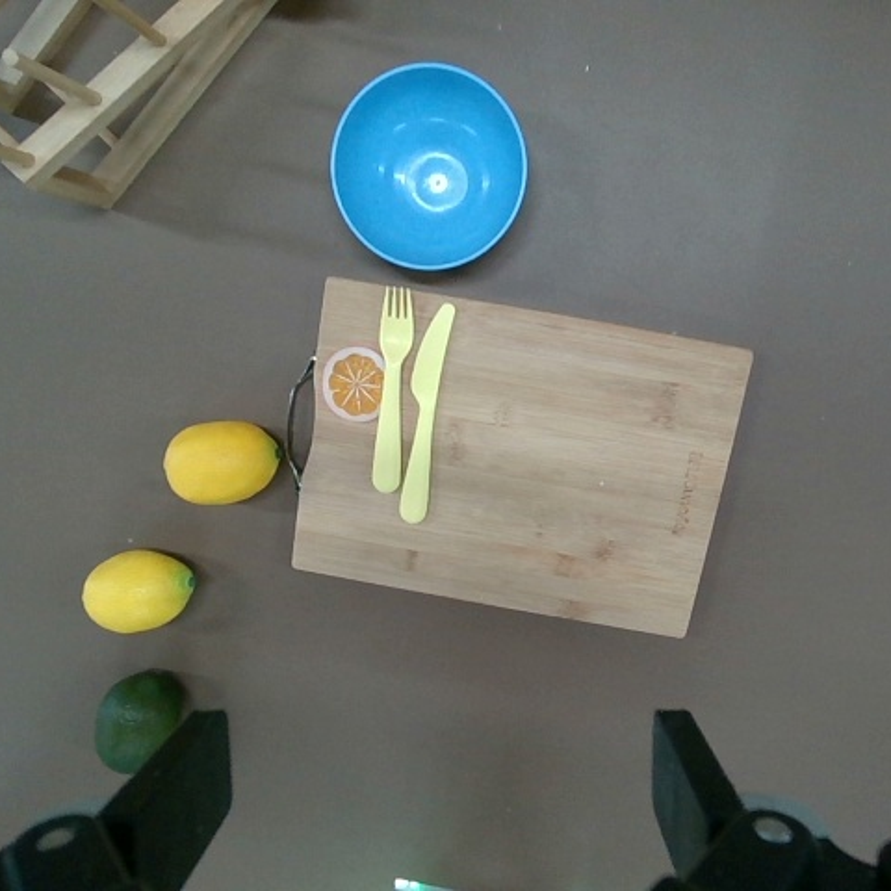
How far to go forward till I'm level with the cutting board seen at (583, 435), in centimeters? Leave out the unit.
40.0
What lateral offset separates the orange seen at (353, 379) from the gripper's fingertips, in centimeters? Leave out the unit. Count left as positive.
9.4
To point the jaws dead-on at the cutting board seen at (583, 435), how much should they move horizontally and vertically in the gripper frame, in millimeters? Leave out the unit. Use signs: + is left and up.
-83, 42
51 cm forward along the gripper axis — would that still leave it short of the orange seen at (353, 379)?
no
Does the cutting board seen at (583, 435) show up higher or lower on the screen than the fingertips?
higher
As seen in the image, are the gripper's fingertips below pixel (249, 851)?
no
